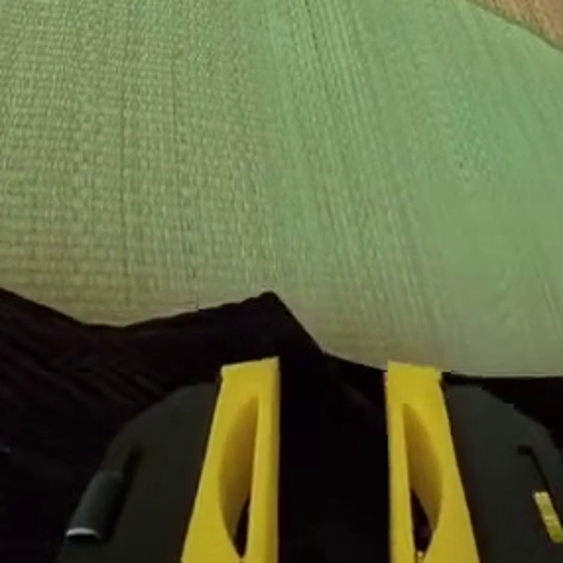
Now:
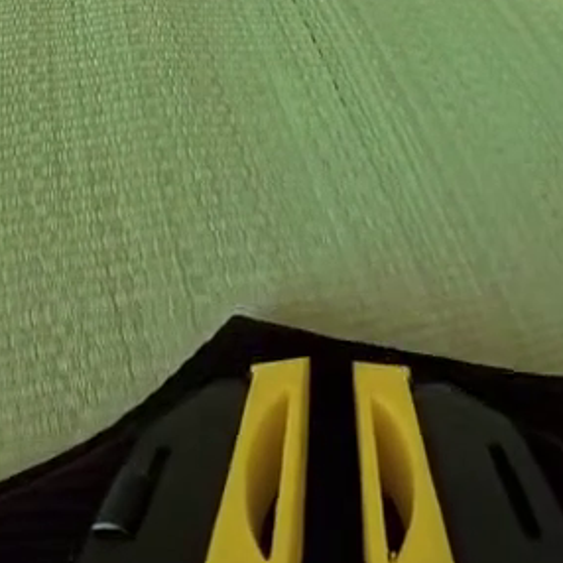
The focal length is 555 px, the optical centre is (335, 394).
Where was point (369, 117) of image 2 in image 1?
[334, 62]
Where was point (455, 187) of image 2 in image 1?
[386, 123]
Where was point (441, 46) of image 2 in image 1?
[407, 35]
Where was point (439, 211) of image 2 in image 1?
[369, 133]
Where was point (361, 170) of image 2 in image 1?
[318, 91]
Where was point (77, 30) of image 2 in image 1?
out of view
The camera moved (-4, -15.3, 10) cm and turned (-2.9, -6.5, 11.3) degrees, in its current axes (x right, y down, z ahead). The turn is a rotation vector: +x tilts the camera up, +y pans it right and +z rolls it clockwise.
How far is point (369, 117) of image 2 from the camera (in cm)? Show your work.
Same point in image 1: (334, 62)
Lens distortion: too large to triangulate
Depth ≈ 40.0 cm
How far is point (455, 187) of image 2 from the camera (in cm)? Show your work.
Same point in image 1: (386, 123)
Lens distortion: too large to triangulate
Depth ≈ 40.4 cm
